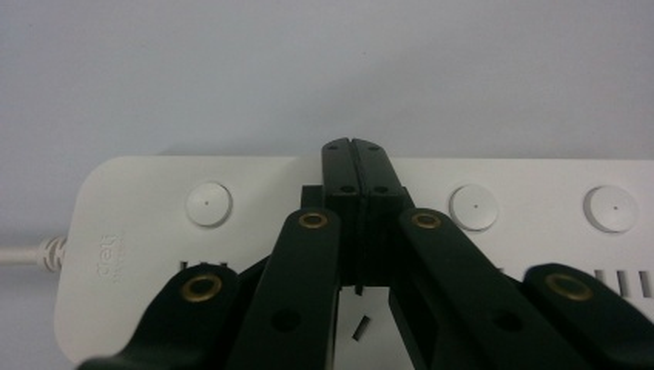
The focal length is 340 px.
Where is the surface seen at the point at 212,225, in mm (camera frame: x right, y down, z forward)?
(-37, 13, 107)

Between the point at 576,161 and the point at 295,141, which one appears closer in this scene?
the point at 576,161

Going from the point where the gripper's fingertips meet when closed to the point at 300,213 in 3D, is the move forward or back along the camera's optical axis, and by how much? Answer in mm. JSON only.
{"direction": "back", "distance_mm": 29}

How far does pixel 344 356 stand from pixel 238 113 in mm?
108

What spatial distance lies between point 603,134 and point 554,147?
2.2 cm

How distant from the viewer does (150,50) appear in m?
0.161

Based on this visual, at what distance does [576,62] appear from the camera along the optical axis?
151 mm

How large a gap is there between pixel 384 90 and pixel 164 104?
0.101 metres

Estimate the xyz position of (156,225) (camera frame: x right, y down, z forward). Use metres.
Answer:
(-0.055, 0.013, 0.108)

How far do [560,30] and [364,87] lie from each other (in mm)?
96

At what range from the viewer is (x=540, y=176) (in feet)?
0.356

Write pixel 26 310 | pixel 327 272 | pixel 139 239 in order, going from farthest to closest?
pixel 26 310, pixel 139 239, pixel 327 272

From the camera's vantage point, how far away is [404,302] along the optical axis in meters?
0.074

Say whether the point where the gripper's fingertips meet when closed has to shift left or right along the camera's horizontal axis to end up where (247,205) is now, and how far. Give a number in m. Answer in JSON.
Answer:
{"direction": "left", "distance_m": 0.031}

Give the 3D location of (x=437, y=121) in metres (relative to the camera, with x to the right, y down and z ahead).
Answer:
(0.048, -0.028, 0.146)

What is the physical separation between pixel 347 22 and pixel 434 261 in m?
0.135

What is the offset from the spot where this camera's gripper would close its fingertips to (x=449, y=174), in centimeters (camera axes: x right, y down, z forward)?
(3.5, 0.1, 0.2)

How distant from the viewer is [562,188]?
0.352 ft

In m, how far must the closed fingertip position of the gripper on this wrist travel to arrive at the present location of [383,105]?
0.056

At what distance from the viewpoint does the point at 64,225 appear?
141mm

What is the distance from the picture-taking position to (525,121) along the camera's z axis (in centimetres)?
14.5

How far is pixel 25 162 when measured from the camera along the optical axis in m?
0.149

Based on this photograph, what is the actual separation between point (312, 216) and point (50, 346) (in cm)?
12.7

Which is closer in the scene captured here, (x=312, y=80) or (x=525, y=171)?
(x=525, y=171)

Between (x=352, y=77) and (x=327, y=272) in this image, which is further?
(x=352, y=77)

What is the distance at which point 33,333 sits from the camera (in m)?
0.130

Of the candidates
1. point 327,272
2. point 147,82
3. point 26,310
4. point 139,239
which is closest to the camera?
point 327,272
